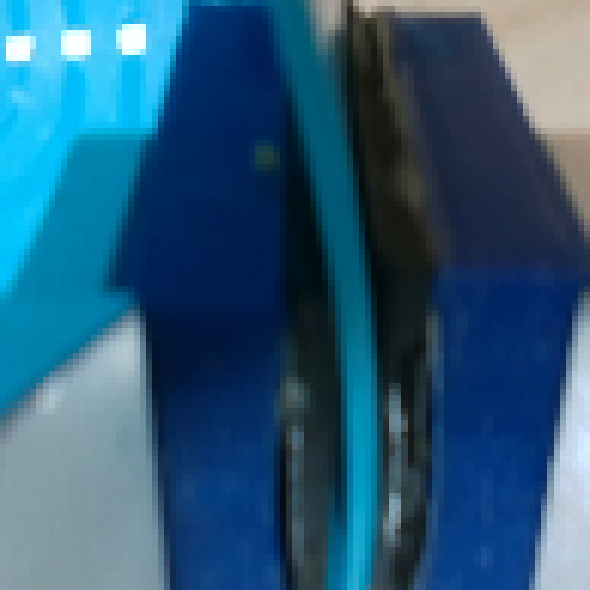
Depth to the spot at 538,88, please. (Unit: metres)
About 0.157 metres

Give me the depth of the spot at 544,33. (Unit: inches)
About 6.0 inches

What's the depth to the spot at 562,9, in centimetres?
About 14.9 centimetres

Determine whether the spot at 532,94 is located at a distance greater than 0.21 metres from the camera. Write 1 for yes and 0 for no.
0

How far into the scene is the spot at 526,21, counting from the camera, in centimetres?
About 15.0 centimetres

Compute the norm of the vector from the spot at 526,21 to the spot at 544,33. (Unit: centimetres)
About 0.4 centimetres

